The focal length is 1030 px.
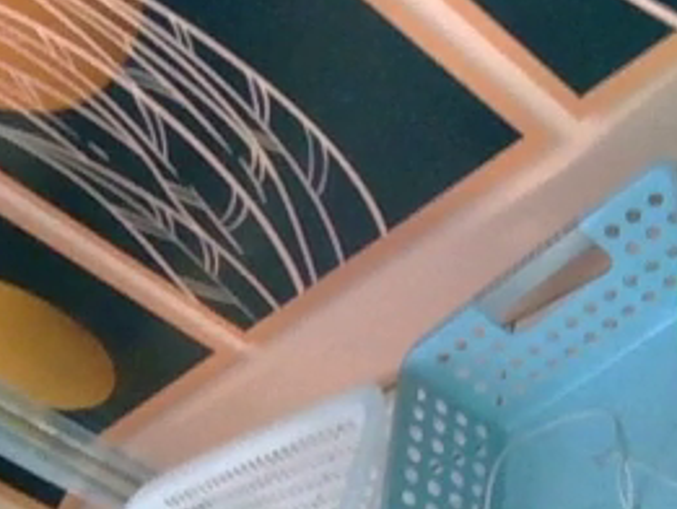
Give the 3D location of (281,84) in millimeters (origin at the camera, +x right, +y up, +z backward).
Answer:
(-32, 100, -607)

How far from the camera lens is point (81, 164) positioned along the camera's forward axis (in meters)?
0.707

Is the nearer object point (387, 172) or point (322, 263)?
point (387, 172)

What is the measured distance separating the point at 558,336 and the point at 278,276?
0.771 feet

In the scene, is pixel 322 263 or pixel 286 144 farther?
pixel 322 263

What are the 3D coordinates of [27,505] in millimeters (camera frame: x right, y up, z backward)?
(-277, -225, -953)

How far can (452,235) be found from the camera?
2.154 ft

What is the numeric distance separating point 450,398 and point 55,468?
0.497 metres

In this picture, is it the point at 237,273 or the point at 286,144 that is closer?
the point at 286,144

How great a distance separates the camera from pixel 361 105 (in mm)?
602

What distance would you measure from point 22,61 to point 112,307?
23.5 centimetres

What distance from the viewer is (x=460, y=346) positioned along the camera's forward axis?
592 millimetres

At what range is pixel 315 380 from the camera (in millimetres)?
816

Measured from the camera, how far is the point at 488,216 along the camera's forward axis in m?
0.636

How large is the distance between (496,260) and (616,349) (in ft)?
0.384

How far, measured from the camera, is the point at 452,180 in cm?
62.5

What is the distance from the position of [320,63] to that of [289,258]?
175 mm

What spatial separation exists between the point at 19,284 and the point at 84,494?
0.826 ft

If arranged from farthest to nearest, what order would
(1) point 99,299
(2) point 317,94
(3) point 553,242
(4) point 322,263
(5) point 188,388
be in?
1. (5) point 188,388
2. (1) point 99,299
3. (4) point 322,263
4. (2) point 317,94
5. (3) point 553,242

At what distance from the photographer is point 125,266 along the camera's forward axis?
77.7cm

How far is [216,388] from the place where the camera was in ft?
2.831

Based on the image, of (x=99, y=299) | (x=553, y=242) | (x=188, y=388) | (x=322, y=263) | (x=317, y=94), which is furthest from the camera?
(x=188, y=388)

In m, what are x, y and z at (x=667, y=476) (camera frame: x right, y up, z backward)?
(0.161, -0.108, -0.487)
